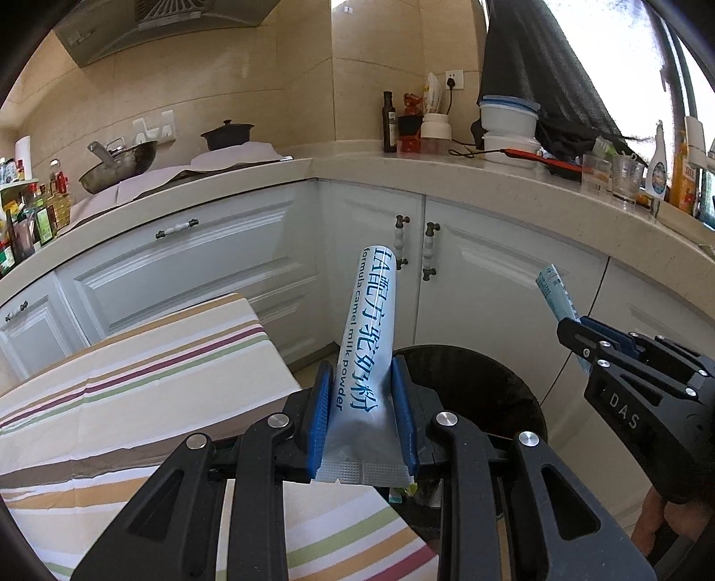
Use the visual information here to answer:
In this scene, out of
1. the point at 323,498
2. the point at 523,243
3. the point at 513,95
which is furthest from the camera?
the point at 513,95

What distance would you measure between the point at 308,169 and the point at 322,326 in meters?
0.562

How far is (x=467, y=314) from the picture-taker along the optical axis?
1.633 ft

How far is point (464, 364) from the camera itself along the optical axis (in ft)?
1.259

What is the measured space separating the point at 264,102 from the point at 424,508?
4.878 ft

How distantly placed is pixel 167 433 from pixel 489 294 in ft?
1.641

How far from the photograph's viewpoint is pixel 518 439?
0.203 ft

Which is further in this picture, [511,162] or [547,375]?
[511,162]

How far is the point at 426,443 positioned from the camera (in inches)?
2.77

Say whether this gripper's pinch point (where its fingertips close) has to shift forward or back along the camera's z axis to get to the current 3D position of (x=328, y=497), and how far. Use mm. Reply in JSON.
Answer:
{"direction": "forward", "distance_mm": 29}

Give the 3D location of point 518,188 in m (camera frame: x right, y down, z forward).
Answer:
(0.210, -0.149, 0.303)

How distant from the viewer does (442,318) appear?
558 millimetres

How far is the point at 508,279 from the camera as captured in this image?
40.1 cm

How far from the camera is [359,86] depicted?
0.726 meters

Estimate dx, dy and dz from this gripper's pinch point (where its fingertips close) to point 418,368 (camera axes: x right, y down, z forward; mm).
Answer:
(86, 67, 265)

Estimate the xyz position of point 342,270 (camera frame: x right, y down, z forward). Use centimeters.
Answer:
(-5.5, -8.7, 81.3)

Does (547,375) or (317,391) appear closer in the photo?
(317,391)

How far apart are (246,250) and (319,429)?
725 millimetres

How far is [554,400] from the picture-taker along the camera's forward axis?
1.238 feet

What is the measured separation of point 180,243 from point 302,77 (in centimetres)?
78.0

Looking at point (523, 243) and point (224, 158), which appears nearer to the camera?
point (523, 243)

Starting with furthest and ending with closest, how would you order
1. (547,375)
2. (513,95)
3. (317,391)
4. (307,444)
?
(513,95) > (547,375) > (317,391) > (307,444)

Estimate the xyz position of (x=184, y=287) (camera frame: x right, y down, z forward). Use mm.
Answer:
(-479, -35, 633)

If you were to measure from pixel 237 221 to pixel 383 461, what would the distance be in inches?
28.09

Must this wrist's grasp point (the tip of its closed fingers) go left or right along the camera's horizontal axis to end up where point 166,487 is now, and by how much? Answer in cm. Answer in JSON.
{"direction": "left", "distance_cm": 5.0}

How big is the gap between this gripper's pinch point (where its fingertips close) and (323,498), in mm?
115

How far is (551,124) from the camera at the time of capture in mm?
560
